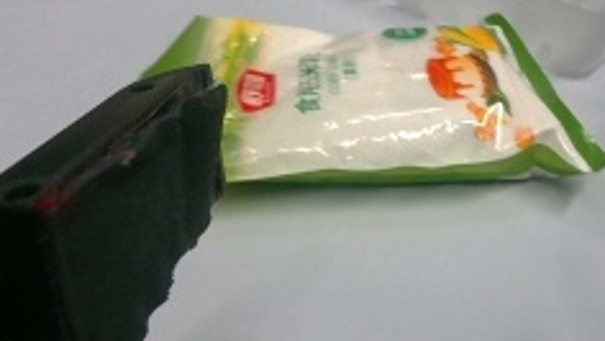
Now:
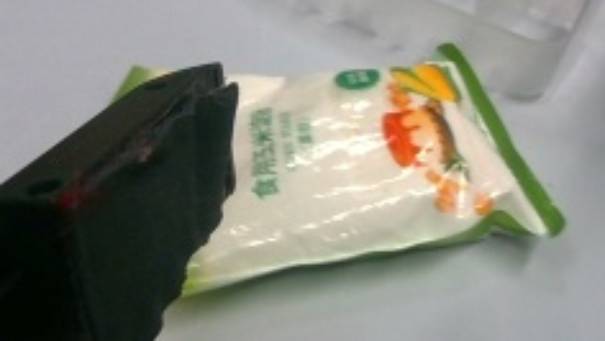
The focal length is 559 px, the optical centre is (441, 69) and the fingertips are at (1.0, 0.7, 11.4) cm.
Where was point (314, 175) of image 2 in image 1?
[355, 99]
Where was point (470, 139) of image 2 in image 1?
[513, 83]
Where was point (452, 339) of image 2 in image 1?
[487, 261]
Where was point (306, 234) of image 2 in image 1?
[343, 147]
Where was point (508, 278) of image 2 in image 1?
[549, 217]
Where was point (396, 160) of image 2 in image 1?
[437, 93]
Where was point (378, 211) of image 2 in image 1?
[416, 134]
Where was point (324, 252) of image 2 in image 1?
[360, 164]
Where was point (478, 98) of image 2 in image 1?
[522, 57]
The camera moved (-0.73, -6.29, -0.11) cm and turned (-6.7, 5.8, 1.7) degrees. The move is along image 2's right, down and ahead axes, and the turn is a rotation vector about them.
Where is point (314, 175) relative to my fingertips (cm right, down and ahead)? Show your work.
Match in image 1: (355, 99)
Lens distortion: small
With the camera's turn undone = (355, 99) rotated by (6.7, -5.8, -1.7) degrees = (296, 37)
Disparity in y = 37 − 175 = -138 px
Pixels from centre = 37 − 69 = -32 px
Depth = (focal length × move down − pixels from centre × move ahead) ÷ disparity = (559 × (-6.29) − (-32) × (-0.11)) ÷ (-138) = (-3516.11 − 3.52) ÷ (-138) = -3519.63 ÷ (-138) = 25.5 cm
Right of the camera = (x − centre x) × depth ÷ focal length = (314 − 441) × 25.5 ÷ 559 = -5.8 cm
Down from the camera = (y − centre y) × depth ÷ focal length = (175 − 69) × 25.5 ÷ 559 = 4.8 cm
Offset = (right, down, depth) − fingertips = (-5.8, 4.8, 25.5) − (1.0, 0.7, 11.4) = (-6.8, 4.1, 14.1) cm
Between the fingers? no
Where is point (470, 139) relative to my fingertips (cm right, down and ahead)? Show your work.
Match in image 1: (513, 83)
Lens distortion: small
With the camera's turn undone = (513, 83) rotated by (6.7, -5.8, -1.7) degrees = (456, 16)
Disparity in y = 16 − 139 = -123 px
Pixels from centre = 16 − 69 = -53 px
Depth = (focal length × move down − pixels from centre × move ahead) ÷ disparity = (559 × (-6.29) − (-53) × (-0.11)) ÷ (-123) = (-3516.11 − 5.83) ÷ (-123) = -3521.94 ÷ (-123) = 28.6 cm
Right of the camera = (x − centre x) × depth ÷ focal length = (470 − 441) × 28.6 ÷ 559 = 1.5 cm
Down from the camera = (y − centre y) × depth ÷ focal length = (139 − 69) × 28.6 ÷ 559 = 3.6 cm
Offset = (right, down, depth) − fingertips = (1.5, 3.6, 28.6) − (1.0, 0.7, 11.4) = (0.5, 2.9, 17.2) cm
Between the fingers? no
